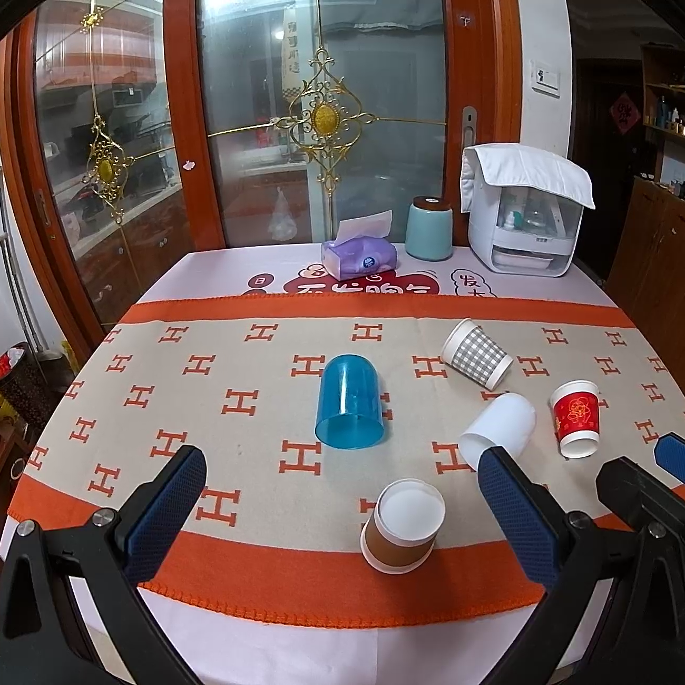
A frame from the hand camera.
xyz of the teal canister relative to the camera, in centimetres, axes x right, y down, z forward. (20.1, -28.7, 66.4)
